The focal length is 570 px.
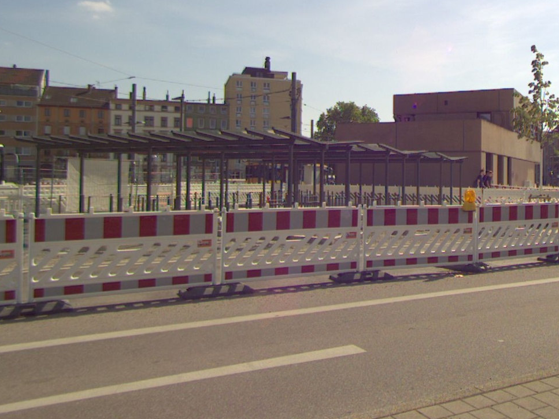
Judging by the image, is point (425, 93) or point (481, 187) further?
point (425, 93)

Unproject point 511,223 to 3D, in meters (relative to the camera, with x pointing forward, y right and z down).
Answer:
(14.93, 6.36, 0.40)

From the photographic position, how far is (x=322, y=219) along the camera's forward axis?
329 inches

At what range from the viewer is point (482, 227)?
49.9ft

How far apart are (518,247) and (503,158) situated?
27.8m

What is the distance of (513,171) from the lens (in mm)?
38486

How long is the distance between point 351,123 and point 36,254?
23864 millimetres

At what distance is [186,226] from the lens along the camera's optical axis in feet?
25.0

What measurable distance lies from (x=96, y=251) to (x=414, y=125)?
898 inches

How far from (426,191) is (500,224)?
16.8 meters

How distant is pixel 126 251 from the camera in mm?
12720

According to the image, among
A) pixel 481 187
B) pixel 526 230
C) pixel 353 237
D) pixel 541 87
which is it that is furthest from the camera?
pixel 481 187

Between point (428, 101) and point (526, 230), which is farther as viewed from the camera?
point (428, 101)

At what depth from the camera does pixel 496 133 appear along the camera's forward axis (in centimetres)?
3363

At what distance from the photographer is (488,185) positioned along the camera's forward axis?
26.6 metres

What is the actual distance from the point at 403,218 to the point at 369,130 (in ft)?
82.2

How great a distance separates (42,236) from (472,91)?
36215mm

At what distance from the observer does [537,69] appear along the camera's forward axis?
59.6ft

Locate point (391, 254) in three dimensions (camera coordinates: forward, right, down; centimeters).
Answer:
(887, 177, 68)

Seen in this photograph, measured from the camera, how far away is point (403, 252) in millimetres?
8920

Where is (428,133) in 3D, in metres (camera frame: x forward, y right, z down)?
(31.22, 8.45, -4.14)

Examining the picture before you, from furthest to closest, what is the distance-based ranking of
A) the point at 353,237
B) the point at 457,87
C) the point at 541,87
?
the point at 457,87, the point at 541,87, the point at 353,237
